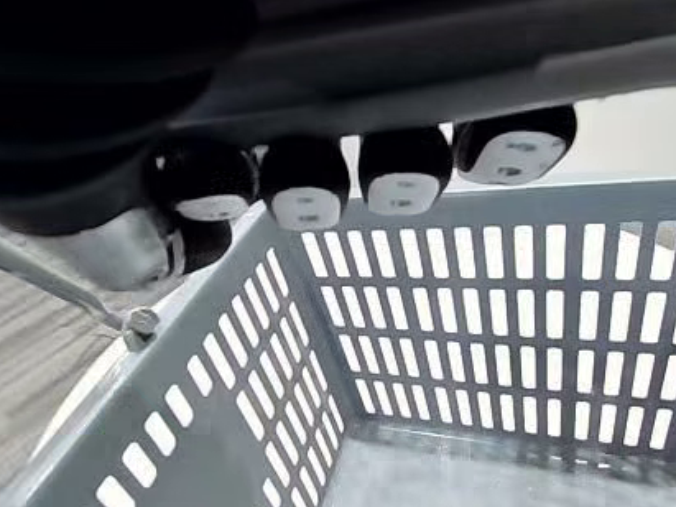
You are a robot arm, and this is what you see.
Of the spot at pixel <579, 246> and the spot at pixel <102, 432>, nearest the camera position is the spot at pixel <102, 432>.
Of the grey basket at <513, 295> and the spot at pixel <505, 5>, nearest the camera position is the spot at pixel <505, 5>.
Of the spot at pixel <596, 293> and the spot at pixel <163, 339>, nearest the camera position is the spot at pixel <163, 339>.
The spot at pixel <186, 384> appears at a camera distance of 22.8cm.
